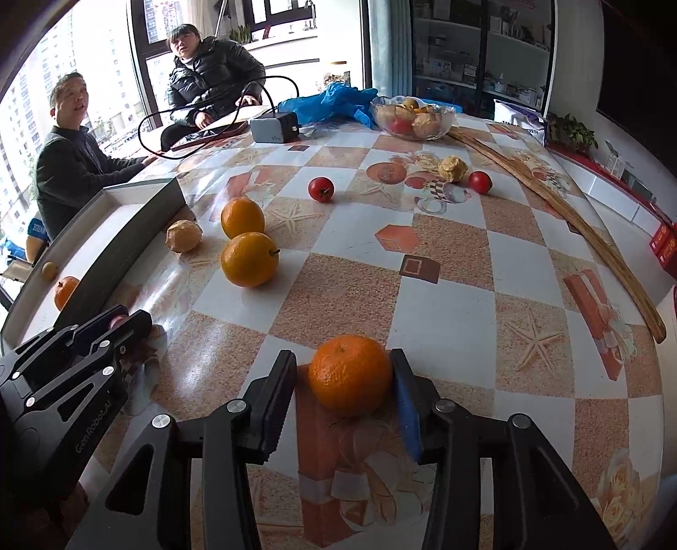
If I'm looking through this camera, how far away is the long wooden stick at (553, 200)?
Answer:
Its depth is about 20.3 centimeters.
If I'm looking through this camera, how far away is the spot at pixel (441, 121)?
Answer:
Its depth is about 27.8 centimeters.
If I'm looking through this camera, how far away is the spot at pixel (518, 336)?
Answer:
Its depth is about 12.9 centimeters.
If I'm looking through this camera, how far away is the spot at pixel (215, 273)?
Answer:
Its depth is about 17.3 centimeters.
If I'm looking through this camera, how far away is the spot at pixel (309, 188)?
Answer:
Its depth is about 21.0 centimeters.
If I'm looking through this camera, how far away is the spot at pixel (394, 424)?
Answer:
Its depth is about 10.8 centimeters.
